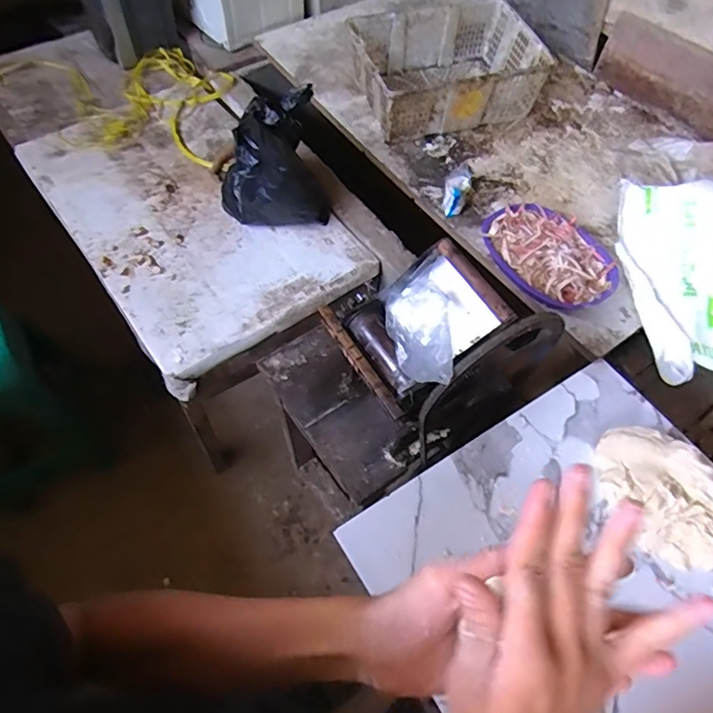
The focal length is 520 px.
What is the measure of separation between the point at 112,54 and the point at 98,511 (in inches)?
54.17

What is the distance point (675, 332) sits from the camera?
3.488 feet

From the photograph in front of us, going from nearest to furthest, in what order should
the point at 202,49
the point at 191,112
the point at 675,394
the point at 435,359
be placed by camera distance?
1. the point at 435,359
2. the point at 675,394
3. the point at 191,112
4. the point at 202,49

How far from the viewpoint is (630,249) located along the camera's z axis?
3.698 feet

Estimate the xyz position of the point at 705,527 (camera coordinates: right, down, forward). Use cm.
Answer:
(43.5, 21.3, 65.3)

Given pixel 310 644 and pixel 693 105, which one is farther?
pixel 693 105

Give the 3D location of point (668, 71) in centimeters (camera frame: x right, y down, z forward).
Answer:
(87.4, -80.0, 146.7)

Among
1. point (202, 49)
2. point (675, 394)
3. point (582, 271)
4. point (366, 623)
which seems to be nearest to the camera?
point (366, 623)

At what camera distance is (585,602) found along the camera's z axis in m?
0.266

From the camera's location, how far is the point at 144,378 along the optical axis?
158.9 centimetres

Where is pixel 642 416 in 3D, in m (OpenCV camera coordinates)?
(0.422, 0.088, 0.773)

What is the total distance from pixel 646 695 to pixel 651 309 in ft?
2.501

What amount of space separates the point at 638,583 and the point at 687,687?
0.115 metres

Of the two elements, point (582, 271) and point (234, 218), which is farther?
point (234, 218)

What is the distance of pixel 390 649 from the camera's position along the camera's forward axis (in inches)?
11.93

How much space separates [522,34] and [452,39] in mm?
208

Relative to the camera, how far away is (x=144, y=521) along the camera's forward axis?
4.879 feet

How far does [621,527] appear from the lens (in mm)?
265

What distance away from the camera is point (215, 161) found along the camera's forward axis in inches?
55.28

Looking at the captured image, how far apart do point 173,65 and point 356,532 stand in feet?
5.088

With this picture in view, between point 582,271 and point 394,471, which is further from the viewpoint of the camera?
point 582,271

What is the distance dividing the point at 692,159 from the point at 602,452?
39.57 inches

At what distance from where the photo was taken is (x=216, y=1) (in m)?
1.565
